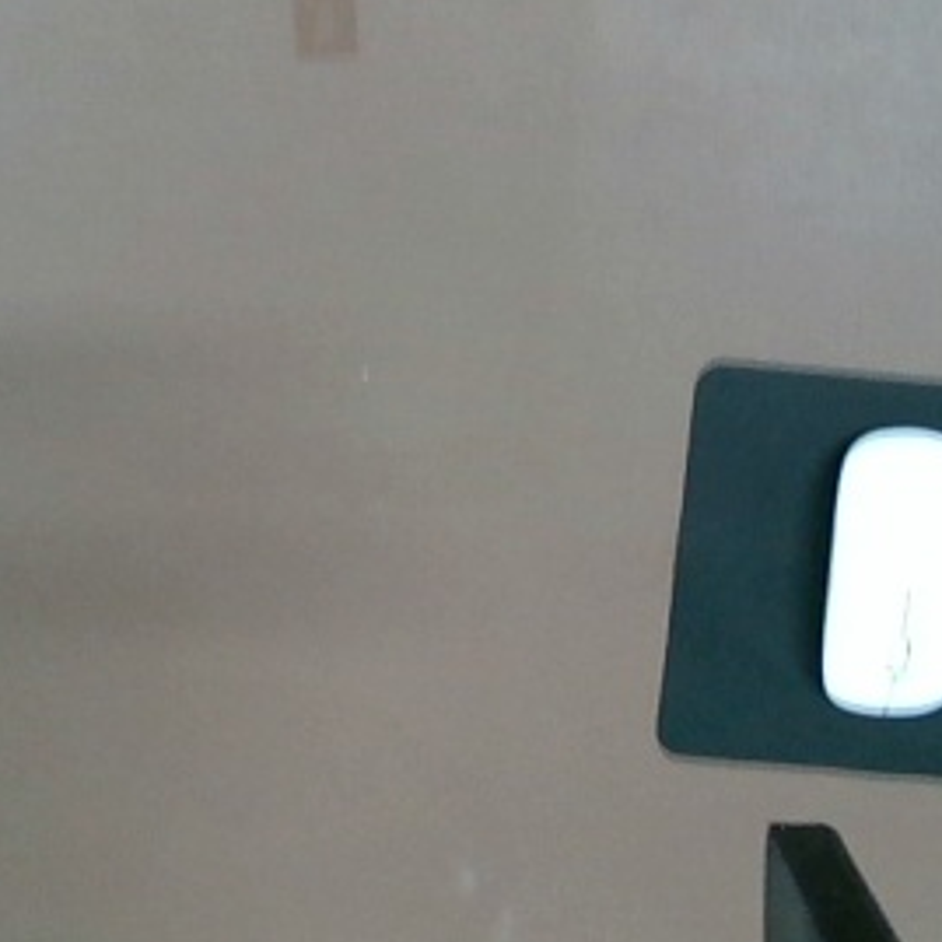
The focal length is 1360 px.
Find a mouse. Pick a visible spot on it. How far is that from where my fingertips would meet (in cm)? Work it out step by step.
Where the fingertips would meet: pixel (370, 853), depth ≈ 16.4 cm
Mouse: pixel (901, 572), depth ≈ 53.1 cm
Ahead = object depth − fingertip depth = 53.1 − 16.4 = 36.7 cm
Right of the fingertips ≈ 18.5 cm
Down from the fingertips ≈ 2.9 cm
Total distance = √(ahead² + right² + down²) = √(36.7² + 18.5² + 2.9²) = 41.2 cm
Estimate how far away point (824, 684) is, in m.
0.55
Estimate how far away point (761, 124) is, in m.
0.52
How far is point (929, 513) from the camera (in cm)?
52.8
